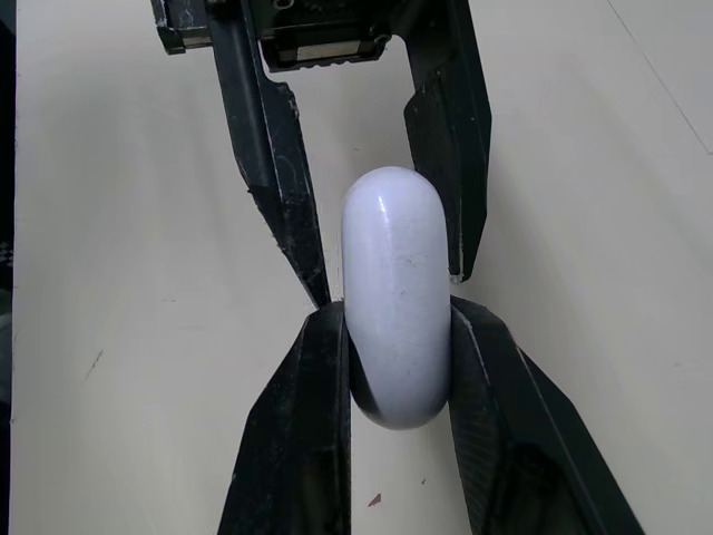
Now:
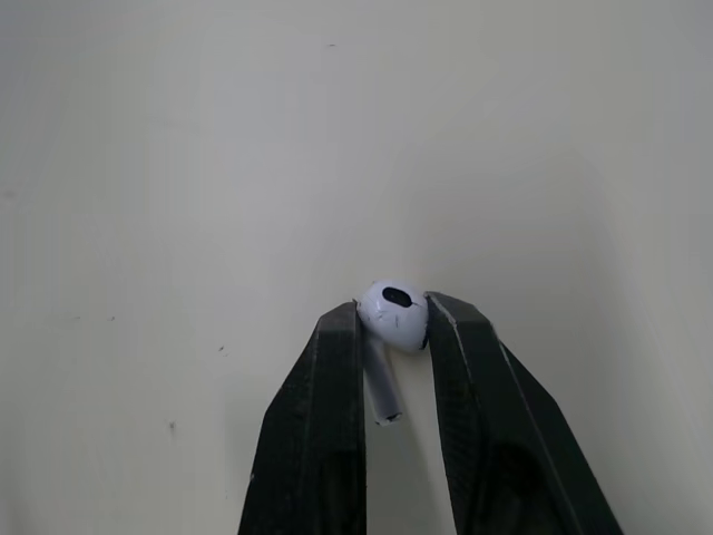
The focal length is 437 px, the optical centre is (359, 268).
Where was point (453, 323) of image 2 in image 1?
on the gripper
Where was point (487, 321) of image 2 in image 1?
on the gripper
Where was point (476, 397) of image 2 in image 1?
on the gripper
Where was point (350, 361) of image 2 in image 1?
on the gripper
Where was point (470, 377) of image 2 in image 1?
on the gripper
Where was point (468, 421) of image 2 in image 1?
on the gripper
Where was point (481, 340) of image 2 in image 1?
on the gripper
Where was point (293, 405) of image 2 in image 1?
on the gripper
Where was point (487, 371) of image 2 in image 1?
on the gripper
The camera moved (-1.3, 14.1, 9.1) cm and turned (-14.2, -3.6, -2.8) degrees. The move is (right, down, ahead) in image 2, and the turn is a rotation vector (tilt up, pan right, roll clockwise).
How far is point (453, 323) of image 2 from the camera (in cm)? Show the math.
In image 1: it moves with the camera, so can't triangulate
Estimated depth ≈ 7.8 cm
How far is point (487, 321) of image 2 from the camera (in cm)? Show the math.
In image 1: it moves with the camera, so can't triangulate
Estimated depth ≈ 7.9 cm
